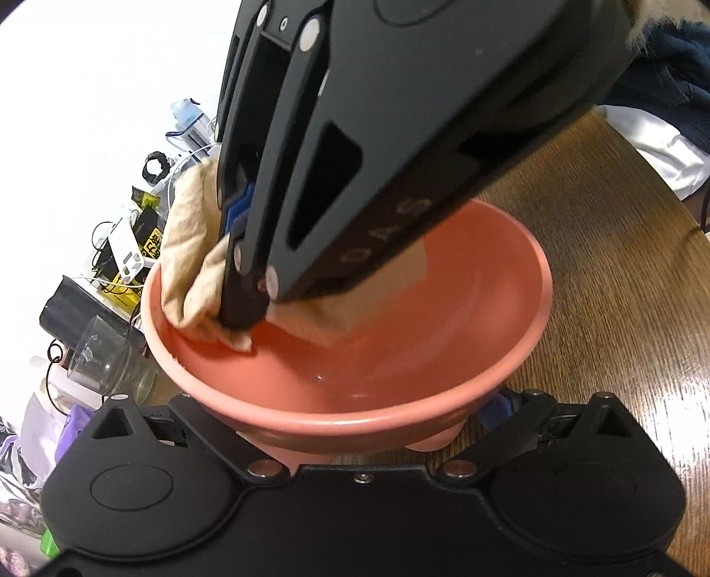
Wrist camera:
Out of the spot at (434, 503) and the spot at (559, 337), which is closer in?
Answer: The spot at (434, 503).
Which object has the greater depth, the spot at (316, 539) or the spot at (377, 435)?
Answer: The spot at (377, 435).
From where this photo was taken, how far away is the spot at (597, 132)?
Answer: About 21.0 centimeters.
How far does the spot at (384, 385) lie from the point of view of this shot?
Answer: About 13.7 centimeters.
